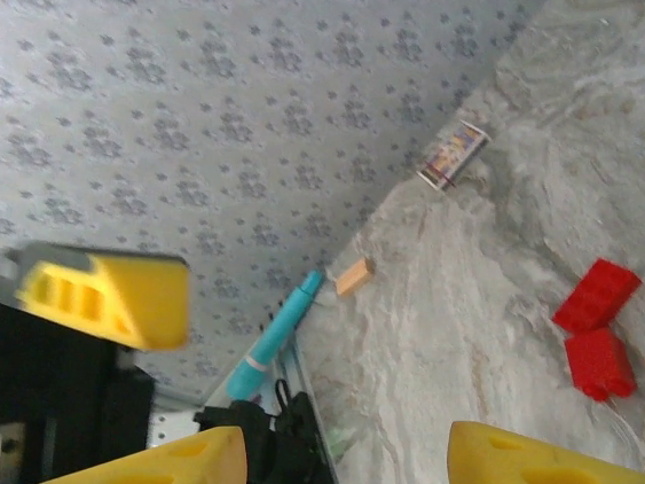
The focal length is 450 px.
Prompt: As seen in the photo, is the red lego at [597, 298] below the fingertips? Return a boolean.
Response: False

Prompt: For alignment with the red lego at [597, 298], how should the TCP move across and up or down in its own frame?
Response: Right 19.8 cm, down 9.2 cm

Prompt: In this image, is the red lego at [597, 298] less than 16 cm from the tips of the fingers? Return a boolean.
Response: False

